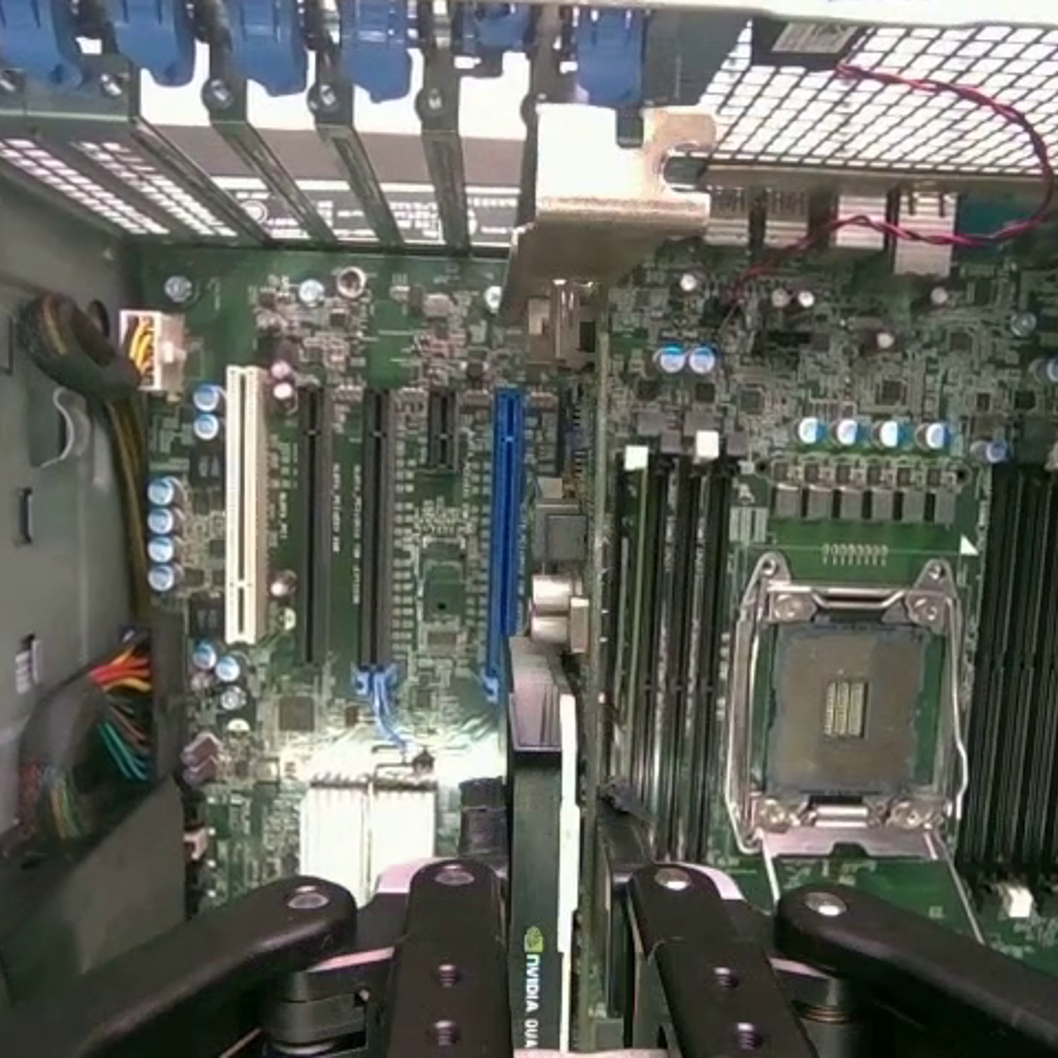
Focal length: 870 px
Question: Is the CPU socket seen at x=845, y=673 small enough across to fit a 0.04 metres opening? True or false?
Answer: false

Question: Report the depth value at the CPU socket seen at x=845, y=673. [metres]
Answer: approx. 0.288 metres

